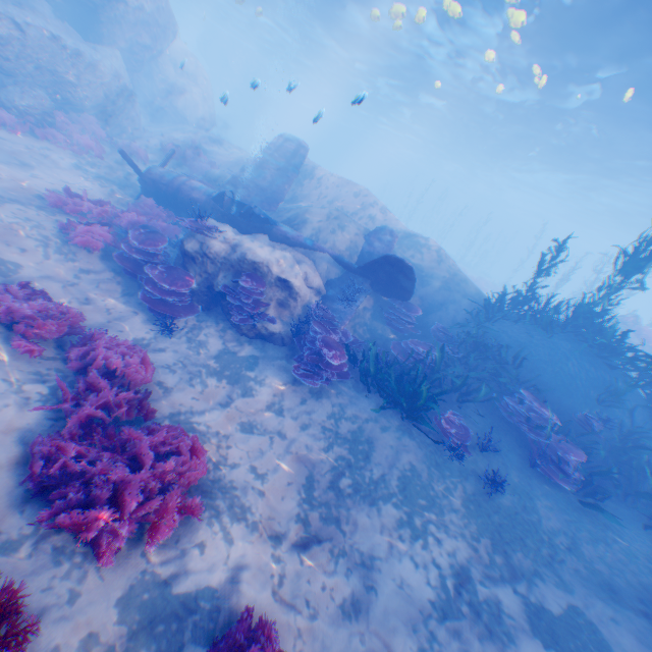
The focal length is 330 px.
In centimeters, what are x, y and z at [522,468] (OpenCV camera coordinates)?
(448, 325, 745)

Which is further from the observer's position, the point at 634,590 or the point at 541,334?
the point at 541,334

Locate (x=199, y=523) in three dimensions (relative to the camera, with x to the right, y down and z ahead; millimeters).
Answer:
(-1717, 2669, 4414)

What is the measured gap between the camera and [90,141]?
13.7m

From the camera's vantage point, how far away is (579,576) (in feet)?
17.9

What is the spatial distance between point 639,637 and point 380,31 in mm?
30819

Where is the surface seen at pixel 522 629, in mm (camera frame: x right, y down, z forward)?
(2726, 4213, 4531)

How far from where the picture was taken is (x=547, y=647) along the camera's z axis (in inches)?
172

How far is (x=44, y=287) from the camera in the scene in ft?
23.0

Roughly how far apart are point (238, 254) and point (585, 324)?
1040cm

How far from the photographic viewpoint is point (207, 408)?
6676mm

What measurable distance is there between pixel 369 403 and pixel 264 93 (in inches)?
2206

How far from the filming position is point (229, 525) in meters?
4.67

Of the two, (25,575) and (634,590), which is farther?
(634,590)

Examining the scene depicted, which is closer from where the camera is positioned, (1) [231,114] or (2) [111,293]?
(2) [111,293]

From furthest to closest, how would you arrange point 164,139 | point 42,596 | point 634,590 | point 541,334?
point 164,139 → point 541,334 → point 634,590 → point 42,596

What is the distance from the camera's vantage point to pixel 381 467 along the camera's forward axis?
22.2 ft

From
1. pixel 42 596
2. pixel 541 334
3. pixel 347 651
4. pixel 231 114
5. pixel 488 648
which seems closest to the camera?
pixel 42 596

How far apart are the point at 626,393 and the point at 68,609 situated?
12397 millimetres

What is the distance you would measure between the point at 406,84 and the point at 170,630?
124 ft

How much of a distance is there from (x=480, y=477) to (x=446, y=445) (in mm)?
888

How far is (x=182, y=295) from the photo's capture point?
27.5 feet

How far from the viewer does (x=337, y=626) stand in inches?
163
